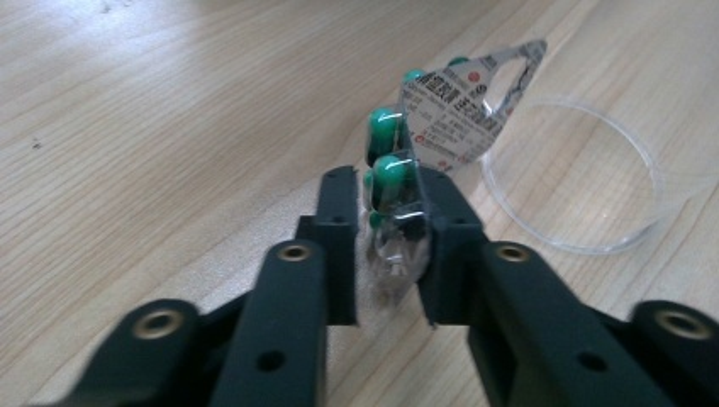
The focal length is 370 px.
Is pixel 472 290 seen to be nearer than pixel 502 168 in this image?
Yes

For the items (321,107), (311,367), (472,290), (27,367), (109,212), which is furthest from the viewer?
(321,107)

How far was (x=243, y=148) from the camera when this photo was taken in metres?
0.145

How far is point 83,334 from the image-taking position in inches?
4.45

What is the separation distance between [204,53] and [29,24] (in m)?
0.084

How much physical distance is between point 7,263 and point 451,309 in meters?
0.143

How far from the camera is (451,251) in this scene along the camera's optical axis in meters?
0.079

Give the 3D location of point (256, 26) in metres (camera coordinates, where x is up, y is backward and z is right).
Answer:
(0.085, -0.175, -0.049)

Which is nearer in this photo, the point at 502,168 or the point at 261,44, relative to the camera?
the point at 502,168

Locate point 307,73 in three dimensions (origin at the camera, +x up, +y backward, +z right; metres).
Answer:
(0.058, -0.163, -0.023)

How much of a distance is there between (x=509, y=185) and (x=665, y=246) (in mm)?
58

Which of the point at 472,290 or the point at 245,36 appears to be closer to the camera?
the point at 472,290

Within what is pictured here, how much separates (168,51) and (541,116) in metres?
0.167

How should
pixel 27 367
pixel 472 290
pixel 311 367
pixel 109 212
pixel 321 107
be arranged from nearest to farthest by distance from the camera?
pixel 311 367
pixel 472 290
pixel 27 367
pixel 109 212
pixel 321 107

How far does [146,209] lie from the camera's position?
13.2 cm

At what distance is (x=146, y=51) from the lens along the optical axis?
16.5cm

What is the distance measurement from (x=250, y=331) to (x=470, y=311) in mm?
47

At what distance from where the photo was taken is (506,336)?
2.43 inches

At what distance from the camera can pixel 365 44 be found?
0.171 meters

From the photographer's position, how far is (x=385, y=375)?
0.365 feet

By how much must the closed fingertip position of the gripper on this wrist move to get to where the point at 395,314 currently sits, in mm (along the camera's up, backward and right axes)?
(-34, -8, 2)

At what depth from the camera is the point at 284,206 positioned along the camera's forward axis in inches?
5.29

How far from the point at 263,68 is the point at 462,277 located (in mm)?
130

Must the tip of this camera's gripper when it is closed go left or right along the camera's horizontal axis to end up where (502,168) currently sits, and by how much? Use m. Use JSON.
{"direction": "right", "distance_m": 0.046}

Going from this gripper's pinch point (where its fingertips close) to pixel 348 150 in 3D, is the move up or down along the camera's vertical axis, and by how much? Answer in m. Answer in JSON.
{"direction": "up", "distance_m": 0.023}

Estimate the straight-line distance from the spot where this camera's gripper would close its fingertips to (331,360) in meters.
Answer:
0.050

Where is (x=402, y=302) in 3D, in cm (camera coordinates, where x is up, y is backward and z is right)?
(-3.2, -11.9, 1.4)
